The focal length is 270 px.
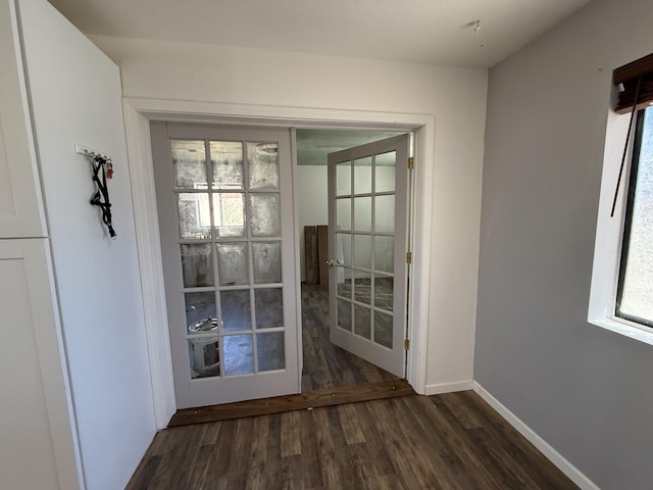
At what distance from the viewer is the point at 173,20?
139cm

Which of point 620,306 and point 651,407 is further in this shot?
point 620,306

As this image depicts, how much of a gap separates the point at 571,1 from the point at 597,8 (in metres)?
0.11

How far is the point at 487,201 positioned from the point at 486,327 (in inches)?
36.5

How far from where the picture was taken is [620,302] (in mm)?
1320

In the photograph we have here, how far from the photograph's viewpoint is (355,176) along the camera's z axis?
93.0 inches

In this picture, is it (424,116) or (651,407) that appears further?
(424,116)

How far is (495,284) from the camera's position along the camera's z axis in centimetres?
193

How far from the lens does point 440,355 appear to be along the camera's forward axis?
83.5 inches

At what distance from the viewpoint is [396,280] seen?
2215mm

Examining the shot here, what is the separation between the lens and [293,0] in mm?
1266

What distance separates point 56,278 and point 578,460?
256cm

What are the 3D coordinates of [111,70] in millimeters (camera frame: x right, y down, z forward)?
(-1149, -930, 1458)

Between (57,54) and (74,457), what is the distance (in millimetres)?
1611

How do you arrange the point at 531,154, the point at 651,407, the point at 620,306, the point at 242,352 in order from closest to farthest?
the point at 651,407
the point at 620,306
the point at 531,154
the point at 242,352

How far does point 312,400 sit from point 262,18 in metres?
2.42

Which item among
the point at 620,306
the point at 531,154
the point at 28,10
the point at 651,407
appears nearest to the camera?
the point at 28,10

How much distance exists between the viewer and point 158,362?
70.1 inches

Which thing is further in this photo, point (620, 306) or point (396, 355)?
point (396, 355)

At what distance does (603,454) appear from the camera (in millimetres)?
1297

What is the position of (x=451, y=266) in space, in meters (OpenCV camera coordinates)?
(0.94, 0.16, 2.04)

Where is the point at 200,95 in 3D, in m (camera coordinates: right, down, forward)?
(-0.75, -0.89, 1.62)

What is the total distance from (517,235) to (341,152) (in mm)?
1521
